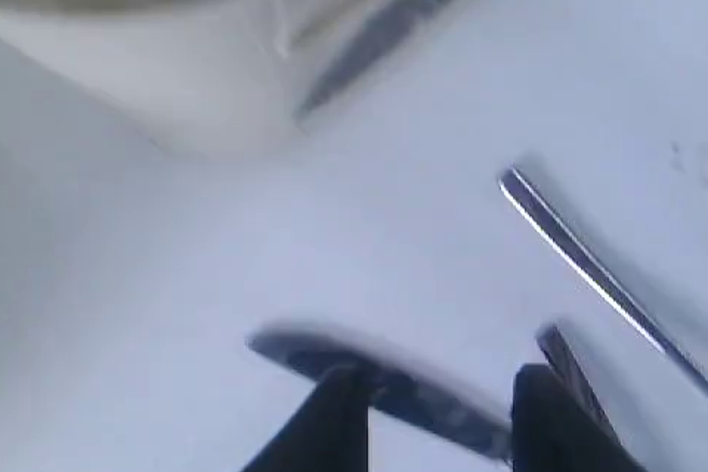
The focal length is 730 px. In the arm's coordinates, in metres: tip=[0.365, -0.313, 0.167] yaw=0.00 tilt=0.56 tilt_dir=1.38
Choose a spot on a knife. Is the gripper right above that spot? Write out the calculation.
Knife: at (419, 400)
Where the gripper would land: (389, 389)
Gap right in the image ≈ 0.011 m
Gap up in the image ≈ -0.004 m
Image right, in the arm's axes = (cos(yaw), sin(yaw)) = (cos(0.00), sin(0.00)) = (1.000, 0.000)
Image up, in the arm's axes = (-sin(yaw), cos(yaw)) = (0.000, 1.000)
Move = gap right * image right + gap up * image up = 0.011 * (1.000, 0.000) + (-0.004) * (0.000, 1.000) = (0.011, -0.004) m
Goal = tip + move = (0.365, -0.313) + (0.011, -0.004) = (0.376, -0.317) m
Length of the move = sqrt(0.011^2 + (-0.004)^2) = 0.012 m
Lined up (within 0.02 m)? 0.012 < 0.02, so yes
